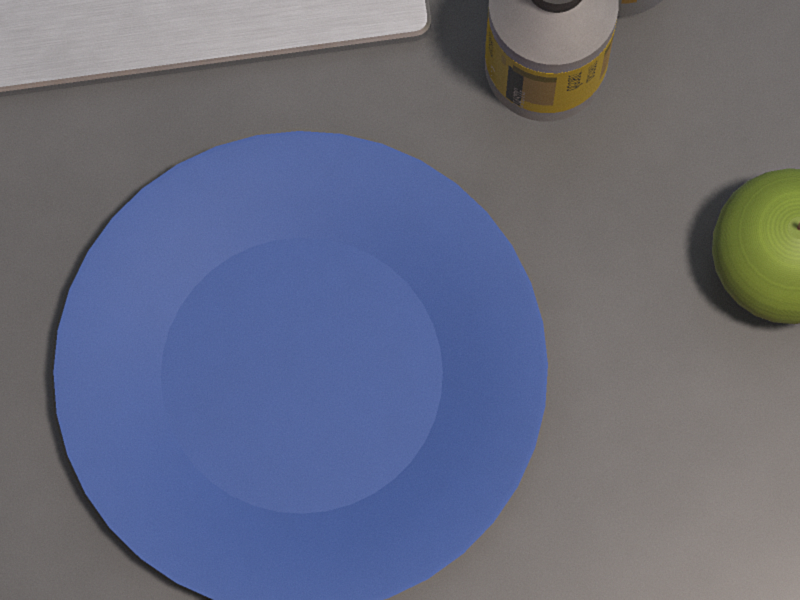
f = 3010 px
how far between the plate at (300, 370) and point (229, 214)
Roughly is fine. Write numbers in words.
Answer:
Nine centimetres
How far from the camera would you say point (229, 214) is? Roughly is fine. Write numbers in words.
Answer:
One hundred fifty-three centimetres
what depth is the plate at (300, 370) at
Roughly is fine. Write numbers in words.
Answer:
One hundred fifty-two centimetres
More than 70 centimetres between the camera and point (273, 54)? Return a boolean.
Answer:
True
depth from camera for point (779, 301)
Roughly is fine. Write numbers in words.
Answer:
One hundred forty-eight centimetres
